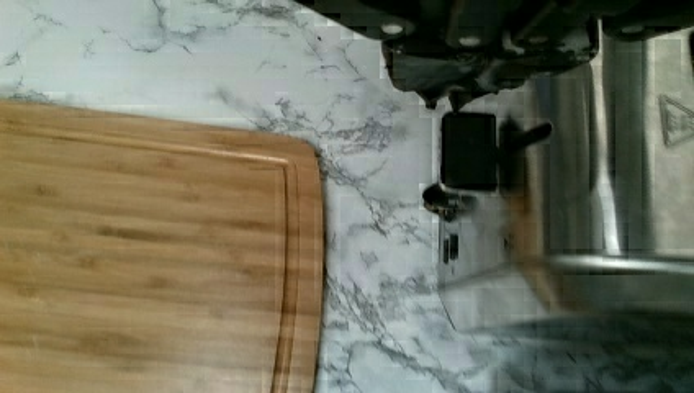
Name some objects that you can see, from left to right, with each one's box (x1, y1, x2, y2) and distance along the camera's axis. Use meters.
1. wooden cutting board: [0, 102, 322, 393], 0.333 m
2. stainless steel toaster: [439, 29, 694, 328], 0.194 m

